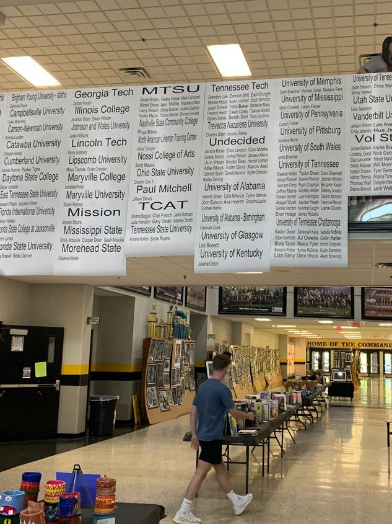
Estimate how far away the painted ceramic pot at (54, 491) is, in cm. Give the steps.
Opposite edges: (54, 479), (54, 502)
Actual size: about 10.9 cm
Size in pixels = 502 - 479 = 23 px
Focal length: about 530 px
Distance from the camera = focal length * actual size / size in pixels = 530 * 10.9 / 23 = 251.2 cm
